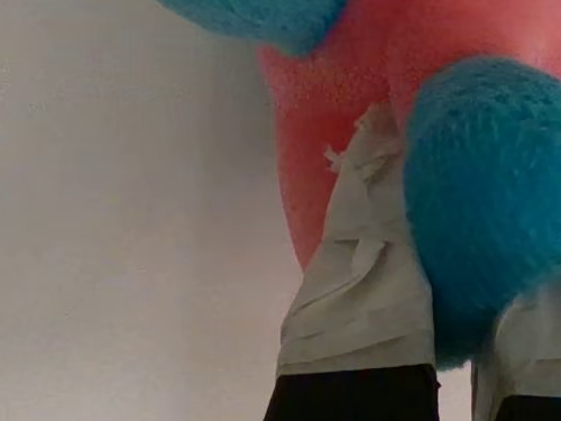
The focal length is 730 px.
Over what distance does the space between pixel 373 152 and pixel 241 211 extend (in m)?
0.097

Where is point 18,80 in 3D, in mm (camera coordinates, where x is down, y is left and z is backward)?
(-38, 75, -219)

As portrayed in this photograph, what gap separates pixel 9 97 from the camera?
0.219 m

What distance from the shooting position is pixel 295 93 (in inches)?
5.90

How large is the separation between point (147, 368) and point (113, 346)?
0.036ft

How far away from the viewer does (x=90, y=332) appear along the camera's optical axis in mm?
209

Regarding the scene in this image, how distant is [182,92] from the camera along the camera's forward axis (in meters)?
0.221

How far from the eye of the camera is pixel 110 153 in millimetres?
217

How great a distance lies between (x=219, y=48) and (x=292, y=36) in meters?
0.090

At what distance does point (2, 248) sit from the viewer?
0.212 metres

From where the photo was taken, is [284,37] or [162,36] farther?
[162,36]

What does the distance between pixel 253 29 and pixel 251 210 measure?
0.087 metres

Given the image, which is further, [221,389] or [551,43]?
[221,389]

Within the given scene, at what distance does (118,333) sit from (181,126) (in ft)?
0.200

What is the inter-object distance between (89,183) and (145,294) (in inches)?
1.40

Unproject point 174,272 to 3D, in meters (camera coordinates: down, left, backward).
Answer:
(0.017, 0.029, -0.212)

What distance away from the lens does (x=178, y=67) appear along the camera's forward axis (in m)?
0.222

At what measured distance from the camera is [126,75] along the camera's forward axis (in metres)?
0.221

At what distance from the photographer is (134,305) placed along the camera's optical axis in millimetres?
211

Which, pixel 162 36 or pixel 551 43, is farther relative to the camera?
pixel 162 36

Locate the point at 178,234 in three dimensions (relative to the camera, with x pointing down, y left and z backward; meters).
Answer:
(0.006, 0.028, -0.214)
